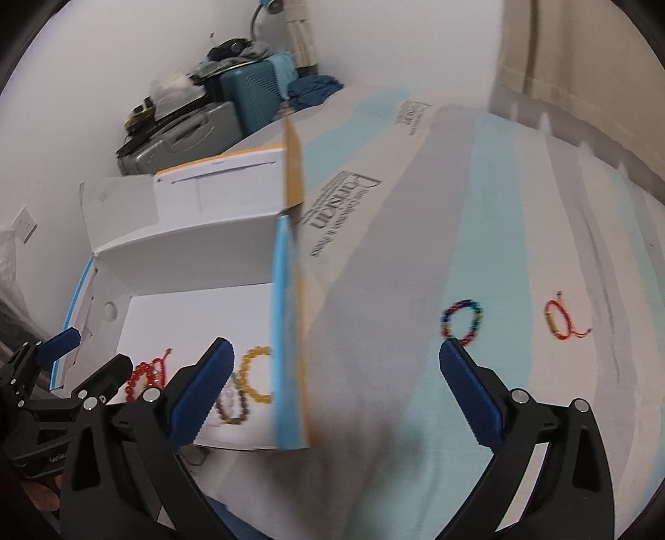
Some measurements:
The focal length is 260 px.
**Question:** Estimate depth: the spot at (515,261).
**Answer:** The distance between the camera and the spot at (515,261) comes out to 36.3 cm.

**Question:** Which one is less deep in the scene, the spot at (269,98) or the spot at (501,309)?
**Answer:** Checking the spot at (269,98) against the spot at (501,309), the one with less depth is the spot at (501,309).

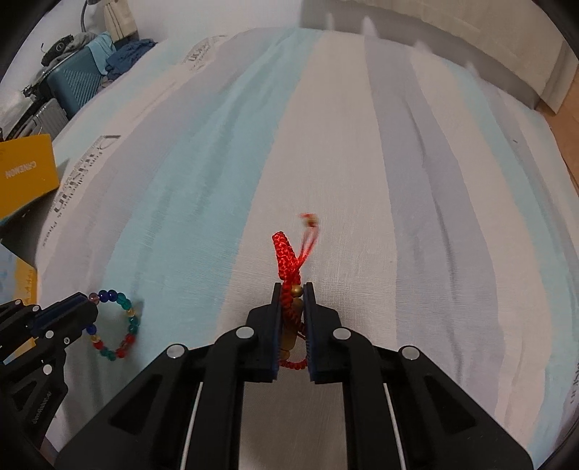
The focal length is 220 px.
**Question:** Estimate depth: the spot at (406,193).
**Answer:** The distance between the camera and the spot at (406,193) comes out to 23.4 cm.

**Question:** Which one is less deep in the scene, the spot at (197,361) or the spot at (175,280)?
**Answer:** Checking the spot at (197,361) against the spot at (175,280), the one with less depth is the spot at (197,361).

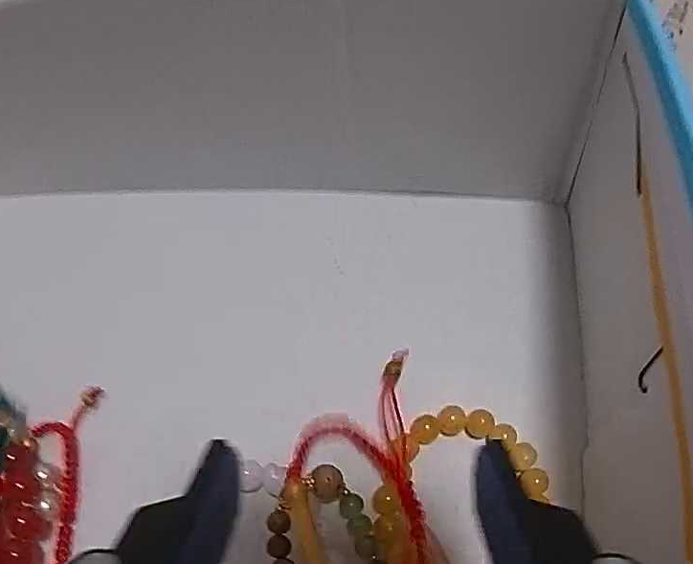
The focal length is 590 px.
**Question:** Estimate depth: the spot at (379,279).
**Answer:** The distance between the camera and the spot at (379,279) comes out to 24.1 cm.

